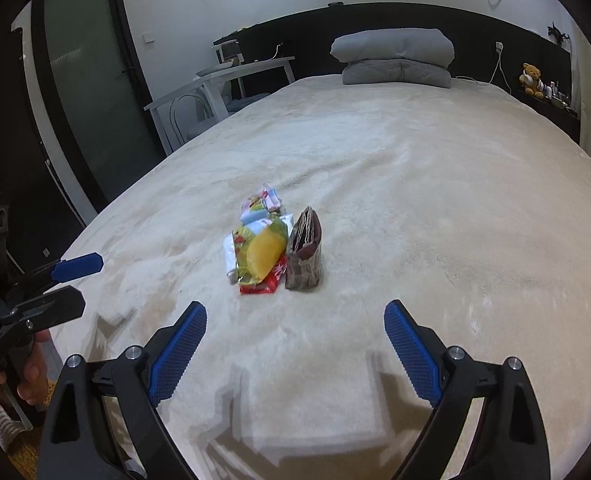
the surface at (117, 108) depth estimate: 0.978 m
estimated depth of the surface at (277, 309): 0.194 m
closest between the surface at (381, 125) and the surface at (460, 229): the surface at (460, 229)
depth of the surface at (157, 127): 1.148 m
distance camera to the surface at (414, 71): 0.892 m
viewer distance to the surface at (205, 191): 0.376 m
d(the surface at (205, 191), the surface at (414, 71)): 1.224 m
